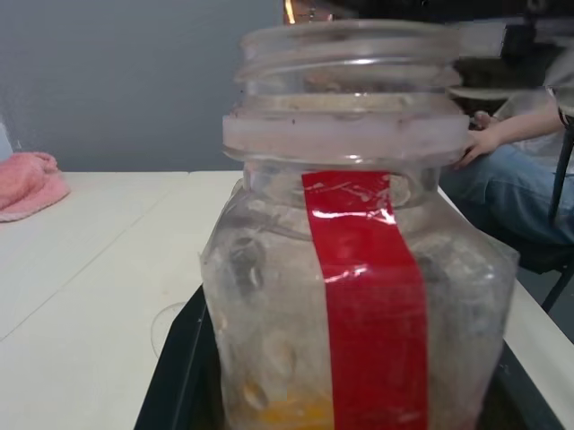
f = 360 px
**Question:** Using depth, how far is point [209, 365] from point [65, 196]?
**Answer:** My estimate is 56.2 centimeters.

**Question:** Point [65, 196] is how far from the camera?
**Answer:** I'd say 52.3 centimeters.

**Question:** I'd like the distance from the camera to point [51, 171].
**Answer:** I'd say 57.0 centimeters.

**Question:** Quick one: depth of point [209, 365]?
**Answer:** Looks like 6.3 centimeters.

